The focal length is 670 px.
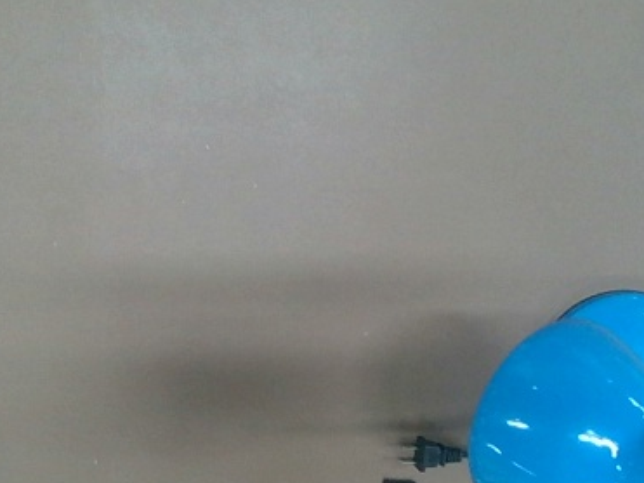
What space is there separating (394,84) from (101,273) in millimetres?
281

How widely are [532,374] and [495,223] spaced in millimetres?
225

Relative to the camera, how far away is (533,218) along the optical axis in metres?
0.57

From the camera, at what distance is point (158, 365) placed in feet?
1.81

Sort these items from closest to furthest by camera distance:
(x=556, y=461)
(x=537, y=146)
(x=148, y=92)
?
(x=556, y=461)
(x=148, y=92)
(x=537, y=146)

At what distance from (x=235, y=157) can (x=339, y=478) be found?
288mm

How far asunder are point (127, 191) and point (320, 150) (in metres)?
0.16

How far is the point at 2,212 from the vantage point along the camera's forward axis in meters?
0.52

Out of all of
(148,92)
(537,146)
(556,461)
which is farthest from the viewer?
(537,146)

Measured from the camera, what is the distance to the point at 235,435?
566 millimetres

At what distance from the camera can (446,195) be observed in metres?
0.56

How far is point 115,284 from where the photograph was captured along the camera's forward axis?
0.54 meters

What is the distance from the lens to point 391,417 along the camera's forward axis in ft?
1.90

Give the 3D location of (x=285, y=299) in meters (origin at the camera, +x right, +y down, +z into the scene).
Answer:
(-0.031, 0.048, 0.555)

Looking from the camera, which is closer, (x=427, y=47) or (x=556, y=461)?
(x=556, y=461)

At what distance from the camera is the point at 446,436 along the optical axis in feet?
1.92

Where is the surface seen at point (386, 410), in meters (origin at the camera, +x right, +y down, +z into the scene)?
(0.053, 0.143, 0.578)

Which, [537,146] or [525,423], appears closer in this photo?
[525,423]

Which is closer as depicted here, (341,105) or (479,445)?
(479,445)

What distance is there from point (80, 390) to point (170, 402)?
0.08 m

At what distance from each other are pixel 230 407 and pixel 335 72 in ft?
0.95

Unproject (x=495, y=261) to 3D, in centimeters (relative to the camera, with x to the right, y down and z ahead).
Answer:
(14.0, 1.7, 57.0)

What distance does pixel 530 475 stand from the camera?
35.1 cm
